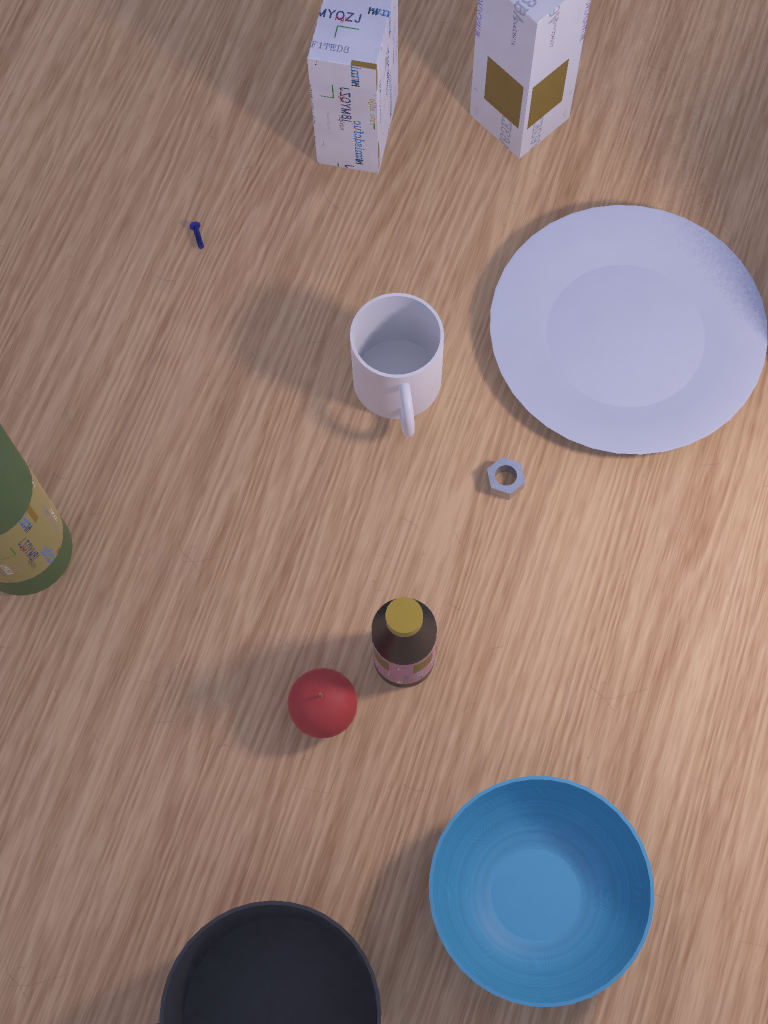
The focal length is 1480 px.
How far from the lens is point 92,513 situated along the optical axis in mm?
1369

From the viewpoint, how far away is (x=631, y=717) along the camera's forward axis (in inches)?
51.16

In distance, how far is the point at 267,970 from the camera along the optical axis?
1228 millimetres

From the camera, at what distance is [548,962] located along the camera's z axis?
122.1 centimetres

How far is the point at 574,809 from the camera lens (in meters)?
1.243

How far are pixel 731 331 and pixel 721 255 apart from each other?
0.256 ft

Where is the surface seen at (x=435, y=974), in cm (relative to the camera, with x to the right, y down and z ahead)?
(4.3, 38.5, 122.9)

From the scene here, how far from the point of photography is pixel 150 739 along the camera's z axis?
1.298 m

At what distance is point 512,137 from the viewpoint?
4.827 ft

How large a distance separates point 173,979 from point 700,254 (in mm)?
825

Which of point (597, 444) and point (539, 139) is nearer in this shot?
point (597, 444)

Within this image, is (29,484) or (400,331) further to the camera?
(400,331)

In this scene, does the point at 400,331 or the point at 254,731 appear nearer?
the point at 254,731

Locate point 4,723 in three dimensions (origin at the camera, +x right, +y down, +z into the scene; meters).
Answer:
(-0.335, 0.187, 1.304)

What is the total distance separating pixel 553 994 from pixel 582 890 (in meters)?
0.097

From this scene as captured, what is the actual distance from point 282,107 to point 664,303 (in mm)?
440

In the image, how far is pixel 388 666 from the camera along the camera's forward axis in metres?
1.250
